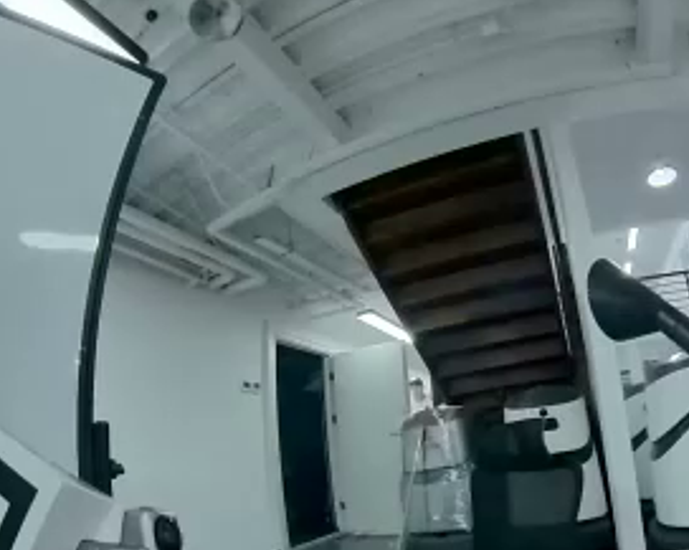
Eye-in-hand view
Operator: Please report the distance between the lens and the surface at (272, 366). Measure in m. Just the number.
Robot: 3.7
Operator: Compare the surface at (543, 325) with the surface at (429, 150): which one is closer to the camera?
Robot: surface at (429, 150)
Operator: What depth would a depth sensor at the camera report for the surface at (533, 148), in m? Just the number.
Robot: 2.2
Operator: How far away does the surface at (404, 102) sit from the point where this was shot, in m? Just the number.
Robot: 2.1
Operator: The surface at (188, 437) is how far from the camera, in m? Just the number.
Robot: 2.9
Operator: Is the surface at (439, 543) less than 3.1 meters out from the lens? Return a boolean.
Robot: true
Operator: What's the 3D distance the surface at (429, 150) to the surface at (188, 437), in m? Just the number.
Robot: 2.6
